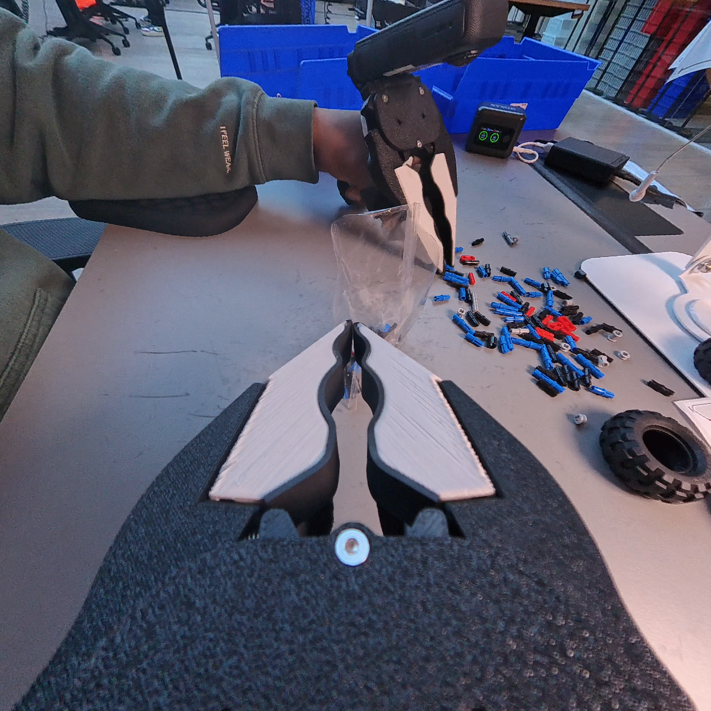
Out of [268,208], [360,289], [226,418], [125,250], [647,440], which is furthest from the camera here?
[268,208]

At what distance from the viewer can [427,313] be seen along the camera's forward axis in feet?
0.88

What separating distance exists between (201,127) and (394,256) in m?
0.27

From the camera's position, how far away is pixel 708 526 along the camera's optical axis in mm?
178

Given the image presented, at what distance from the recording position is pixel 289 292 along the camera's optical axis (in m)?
0.27

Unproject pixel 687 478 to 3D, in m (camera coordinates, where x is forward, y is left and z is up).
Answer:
(0.168, -0.188, -0.070)

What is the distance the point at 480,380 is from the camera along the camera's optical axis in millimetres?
229

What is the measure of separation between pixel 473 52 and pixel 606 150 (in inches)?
18.09

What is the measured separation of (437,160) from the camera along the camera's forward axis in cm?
27.4

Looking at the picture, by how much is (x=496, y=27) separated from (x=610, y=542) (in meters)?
0.31

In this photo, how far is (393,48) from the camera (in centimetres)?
21.4

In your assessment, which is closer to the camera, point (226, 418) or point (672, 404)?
point (226, 418)

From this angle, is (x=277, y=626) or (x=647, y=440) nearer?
(x=277, y=626)

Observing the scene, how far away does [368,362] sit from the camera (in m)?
0.10

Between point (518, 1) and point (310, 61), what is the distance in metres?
3.19

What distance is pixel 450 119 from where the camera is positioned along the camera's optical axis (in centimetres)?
52.6

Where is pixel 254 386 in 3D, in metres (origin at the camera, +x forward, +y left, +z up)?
(0.094, 0.032, -0.010)
